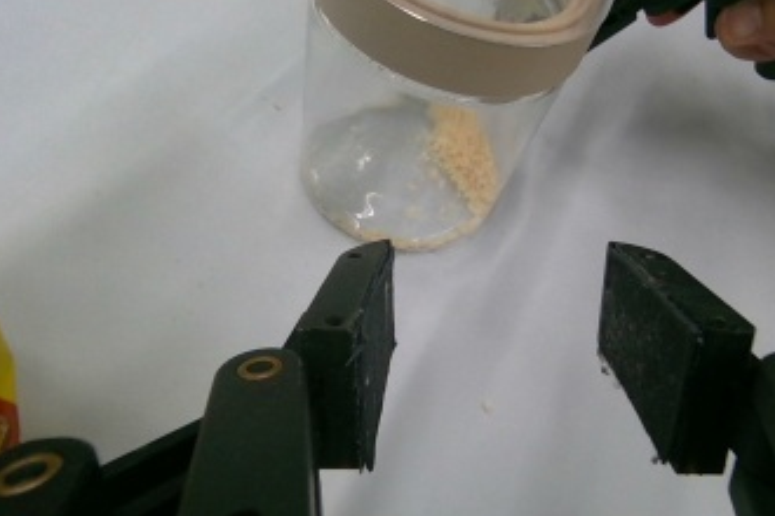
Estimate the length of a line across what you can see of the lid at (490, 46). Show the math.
Real span ~ 6.4 cm
Endpoints: (355, 46), (588, 46)
Span in the image = 588 - 355 = 233 px
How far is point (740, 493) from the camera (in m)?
0.070
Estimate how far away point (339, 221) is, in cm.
18.6
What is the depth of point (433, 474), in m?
0.156
